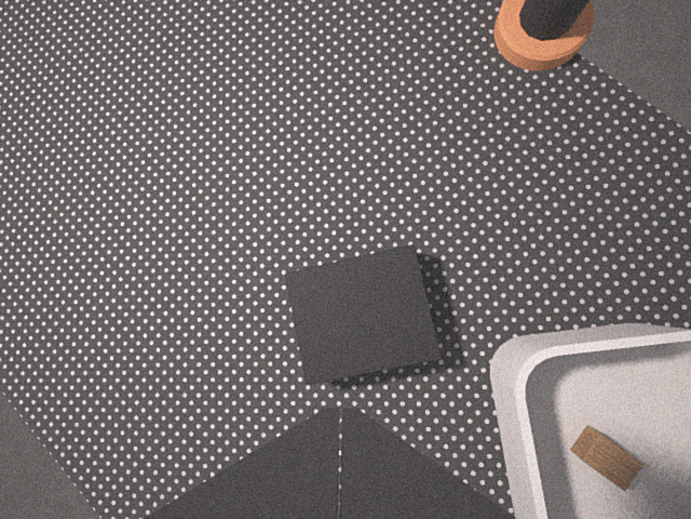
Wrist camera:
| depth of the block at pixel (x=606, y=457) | 12.2in |
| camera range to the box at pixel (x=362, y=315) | 12.8in |
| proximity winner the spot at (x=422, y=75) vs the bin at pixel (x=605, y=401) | the bin at pixel (x=605, y=401) |
